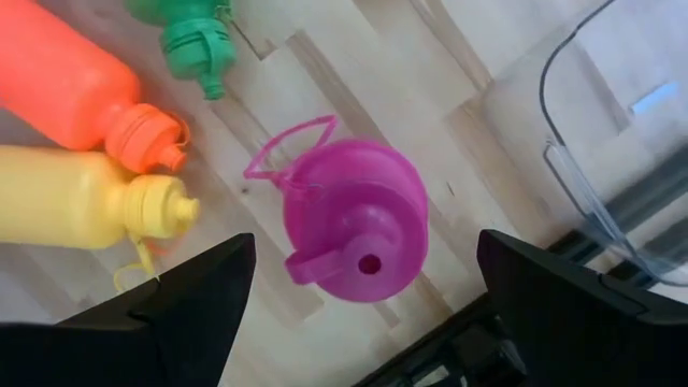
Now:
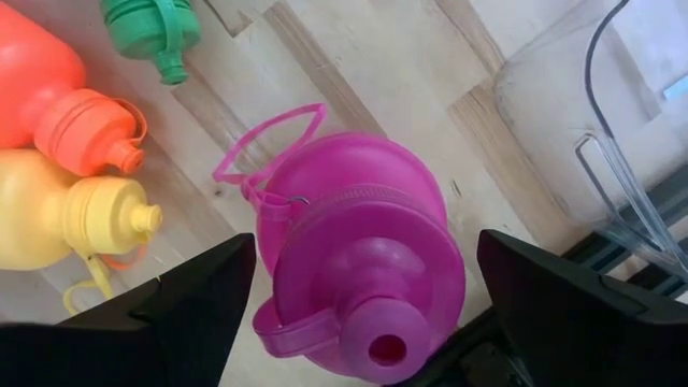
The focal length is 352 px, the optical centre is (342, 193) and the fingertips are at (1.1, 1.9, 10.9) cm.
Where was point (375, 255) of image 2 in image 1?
[368, 217]
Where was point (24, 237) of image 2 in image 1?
[93, 222]
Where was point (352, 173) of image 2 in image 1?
[356, 168]
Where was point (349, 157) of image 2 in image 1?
[355, 156]
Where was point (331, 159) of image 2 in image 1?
[340, 158]
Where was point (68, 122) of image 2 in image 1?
[132, 130]
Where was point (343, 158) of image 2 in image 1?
[350, 157]
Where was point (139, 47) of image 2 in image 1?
[189, 71]
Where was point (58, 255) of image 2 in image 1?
[116, 239]
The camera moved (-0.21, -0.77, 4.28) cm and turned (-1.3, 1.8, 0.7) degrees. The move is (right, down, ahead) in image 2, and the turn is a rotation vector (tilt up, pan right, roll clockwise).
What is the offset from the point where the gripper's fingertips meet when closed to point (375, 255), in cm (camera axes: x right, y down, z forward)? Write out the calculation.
Match in image 1: (368, 217)
Lens distortion: small
Without the rotation = (368, 217) rotated by (1.3, -1.8, -0.7) degrees = (357, 209)
Parallax in y = 209 - 255 = -46 px
Pixels from centre = 209 - 193 = 16 px
Depth = (focal length · move down - pixels from centre · move ahead) / parallax = (352 · (-0.77) - 16 · 4.28) / (-46) = (-271.04 - 68.48) / (-46) = -339.52 / (-46) = 7.4 cm
Right of the camera = (x - centre x) · depth / focal length = (375 - 342) · 7.4 / 352 = 0.7 cm
Down from the camera = (y - centre y) · depth / focal length = (255 - 193) · 7.4 / 352 = 1.3 cm
Offset = (right, down, depth) - fingertips = (0.7, 1.3, 7.4) - (1.1, 1.9, 10.9) = (-0.4, -0.6, -3.5) cm
Between the fingers? maybe
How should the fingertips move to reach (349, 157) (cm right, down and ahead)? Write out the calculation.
Match in image 1: (355, 156)
Lens distortion: small
Without the rotation = (355, 156) rotated by (1.3, -1.8, -0.7) degrees = (343, 148)
Parallax in y = 148 - 157 = -9 px, too small to triangulate
Estimated depth ≈ 12.3 cm
Right of the camera = (x - centre x) · depth / focal length = (349 - 342) · 12.3 / 352 = 0.2 cm
Down from the camera = (y - centre y) · depth / focal length = (157 - 193) · 12.3 / 352 = -1.3 cm
Offset = (right, down, depth) - fingertips = (0.2, -1.3, 12.3) - (1.1, 1.9, 10.9) = (-0.9, -3.2, 1.4) cm
Between the fingers? no
